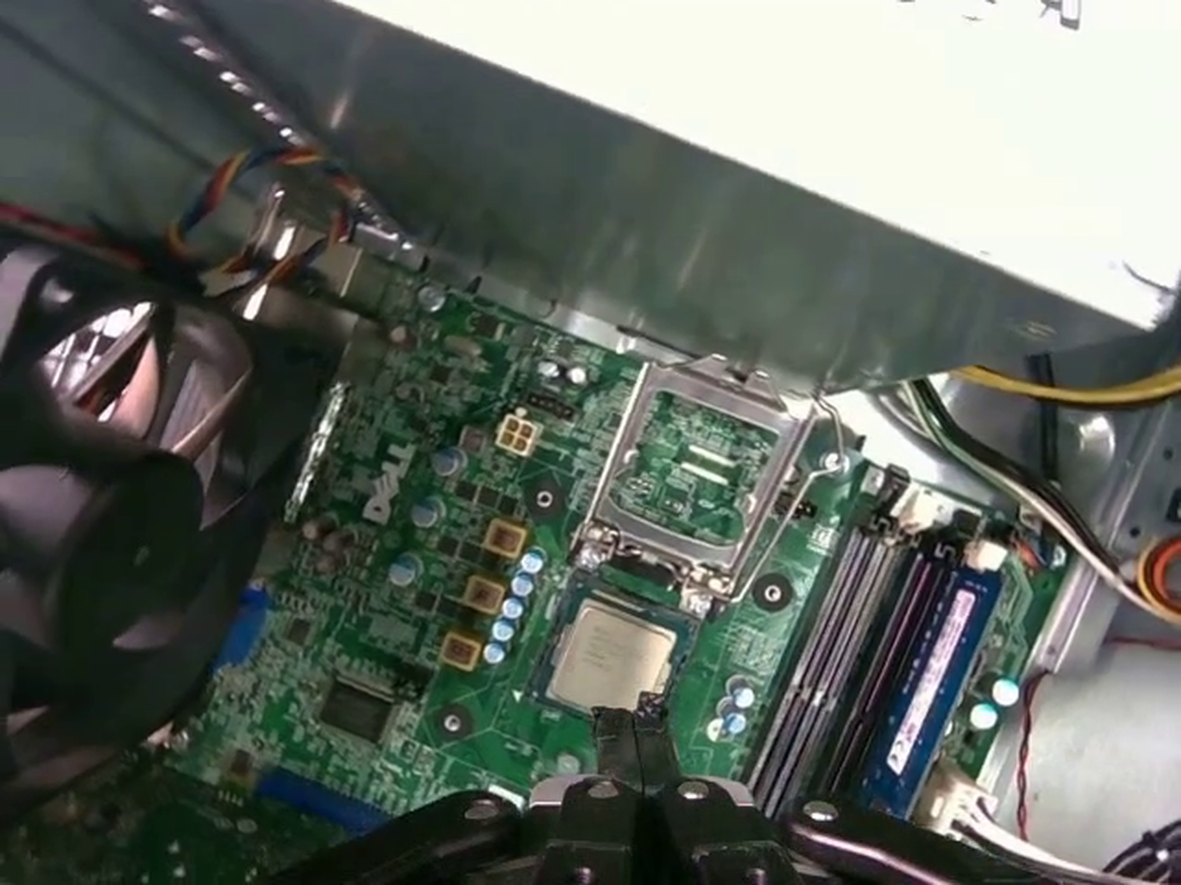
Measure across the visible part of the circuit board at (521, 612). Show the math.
Physical span ≈ 15.7 cm
Endpoints: (292, 514), (760, 715)
Span in the image = √((760 − 292)² + (715 − 514)²) = 509 px
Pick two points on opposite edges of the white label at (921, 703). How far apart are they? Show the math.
Physical span ≈ 5.4 cm
Endpoints: (893, 770), (968, 592)
Span in the image = √((968 − 893)² + (770 − 592)²) = 193 px
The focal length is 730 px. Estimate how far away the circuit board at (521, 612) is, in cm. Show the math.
Distance = focal length × physical span ÷ span in the image = 730 × 15.7 ÷ 509 = 22.5 cm
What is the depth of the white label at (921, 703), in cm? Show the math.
Distance = focal length × physical span ÷ span in the image = 730 × 5.4 ÷ 193 = 20.4 cm
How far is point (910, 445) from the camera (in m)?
0.228
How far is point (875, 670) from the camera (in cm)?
21.6
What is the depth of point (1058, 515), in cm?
21.2
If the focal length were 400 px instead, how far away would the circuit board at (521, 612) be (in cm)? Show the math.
Distance = focal length × physical span ÷ span in the image = 400 × 15.7 ÷ 509 = 12.3 cm
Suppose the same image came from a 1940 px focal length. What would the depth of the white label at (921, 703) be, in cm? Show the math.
Distance = focal length × physical span ÷ span in the image = 1940 × 5.4 ÷ 193 = 54.3 cm
